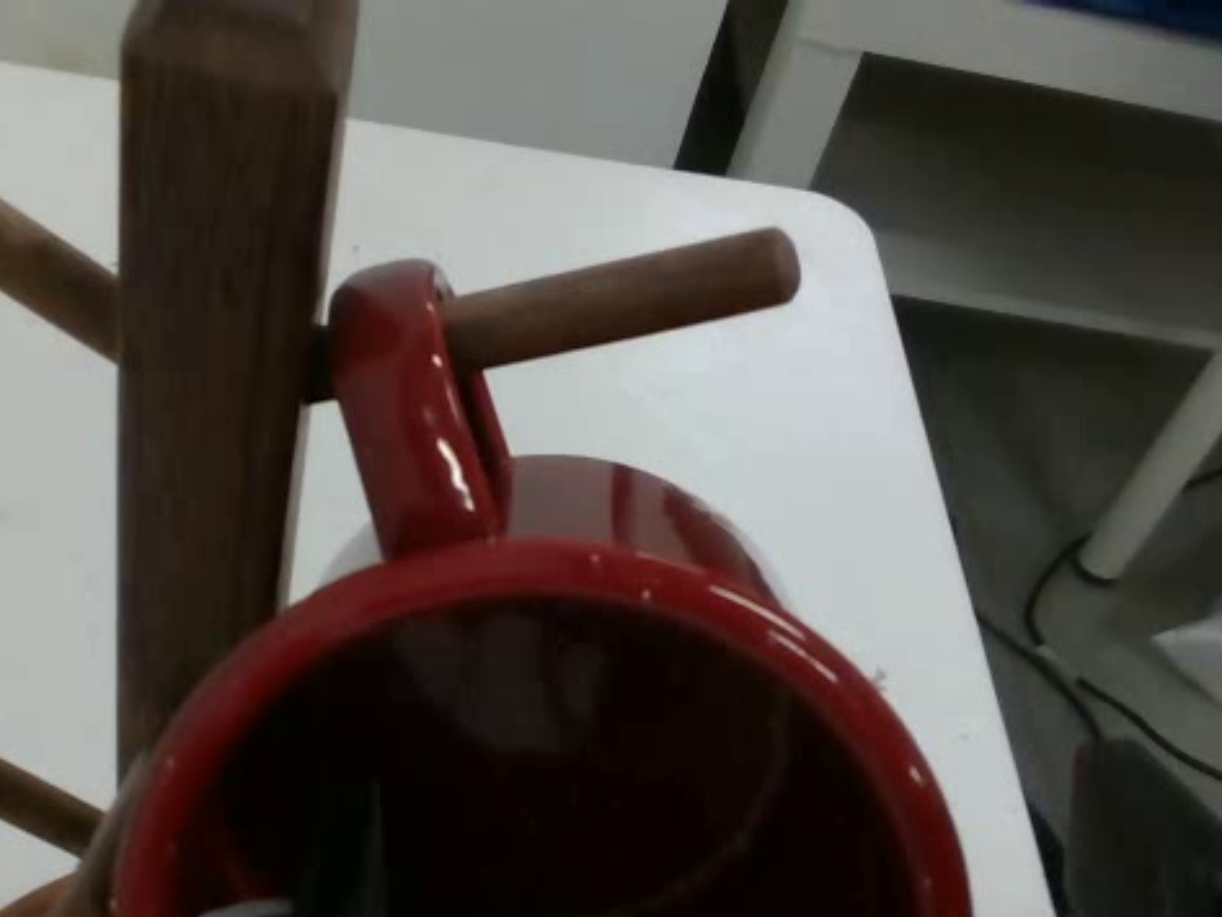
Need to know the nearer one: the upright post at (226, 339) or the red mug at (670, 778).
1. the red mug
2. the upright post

2

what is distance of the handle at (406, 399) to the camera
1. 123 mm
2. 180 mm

2

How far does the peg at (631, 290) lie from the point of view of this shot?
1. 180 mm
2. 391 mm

1

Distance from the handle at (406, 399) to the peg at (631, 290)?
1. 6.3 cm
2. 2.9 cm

2

